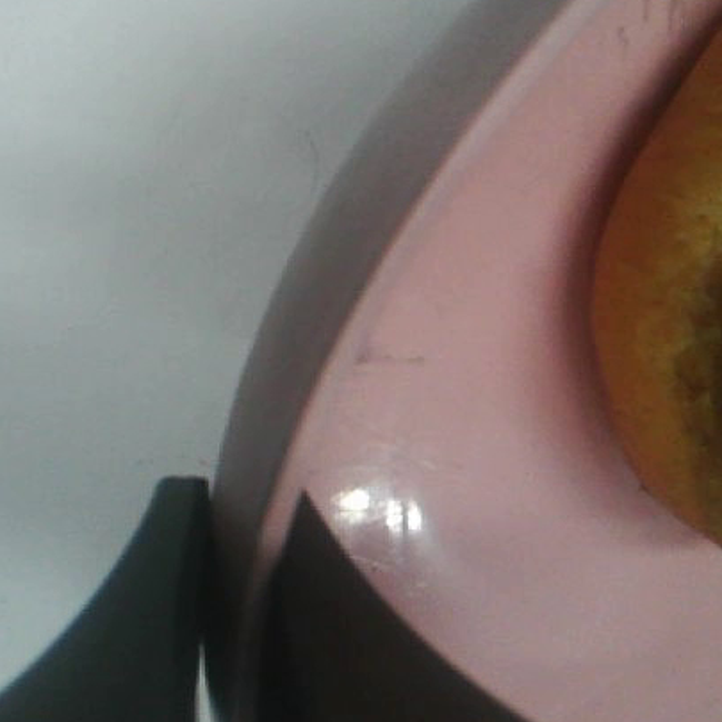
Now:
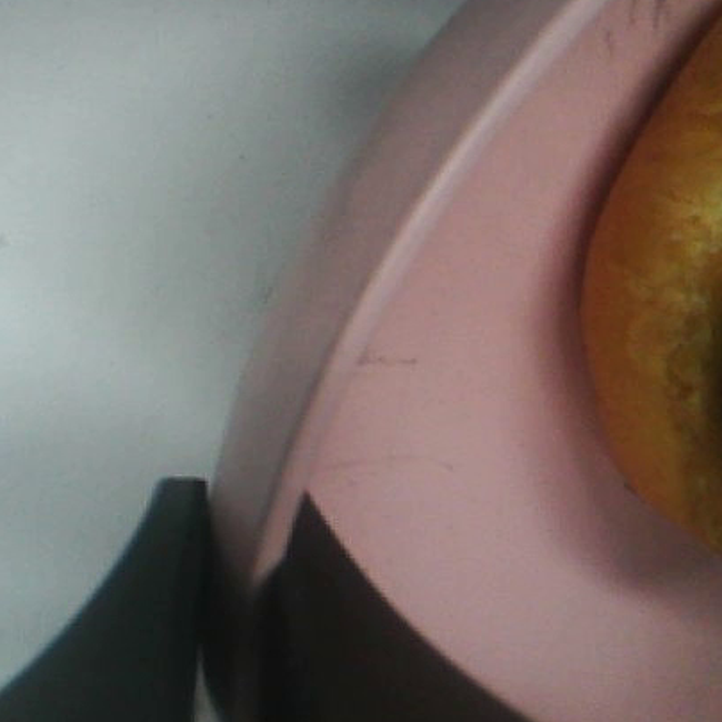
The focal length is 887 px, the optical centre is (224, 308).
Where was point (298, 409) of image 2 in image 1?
moved
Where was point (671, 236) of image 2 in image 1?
moved
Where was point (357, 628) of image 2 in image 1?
on the gripper
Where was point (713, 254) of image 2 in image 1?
moved
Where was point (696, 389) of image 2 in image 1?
moved
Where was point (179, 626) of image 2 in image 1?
on the gripper
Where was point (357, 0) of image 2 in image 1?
out of view
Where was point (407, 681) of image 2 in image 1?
on the gripper
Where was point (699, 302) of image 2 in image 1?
moved
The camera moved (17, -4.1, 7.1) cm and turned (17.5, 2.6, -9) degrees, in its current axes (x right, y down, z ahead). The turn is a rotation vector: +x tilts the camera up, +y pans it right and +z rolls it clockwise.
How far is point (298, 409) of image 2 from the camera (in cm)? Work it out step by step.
In image 1: it moved, so can't triangulate
Estimated depth ~ 8.5 cm
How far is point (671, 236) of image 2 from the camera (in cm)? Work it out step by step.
In image 1: it moved, so can't triangulate
Estimated depth ~ 11.5 cm
